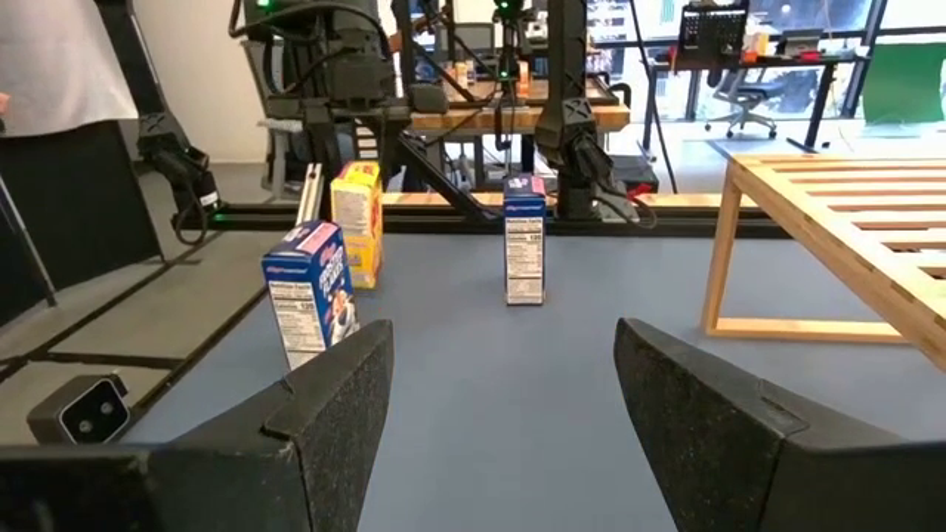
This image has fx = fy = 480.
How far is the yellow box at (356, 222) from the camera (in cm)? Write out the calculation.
True span ≈ 13.5 cm
Edge pixels: (356, 161), (356, 287)
Apparent span = 287 - 161 = 126 px
Distance from the camera = focal length × true span / apparent span = 480 × 13.5 / 126 = 51.4 cm
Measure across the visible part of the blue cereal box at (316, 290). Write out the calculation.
True span ≈ 7.3 cm
Edge pixels: (272, 303), (350, 281)
Apparent span = √((350 - 272)² + (303 - 281)²) = 81 px
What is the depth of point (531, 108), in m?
1.59
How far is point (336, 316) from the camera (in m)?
0.41
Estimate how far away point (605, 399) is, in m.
0.38
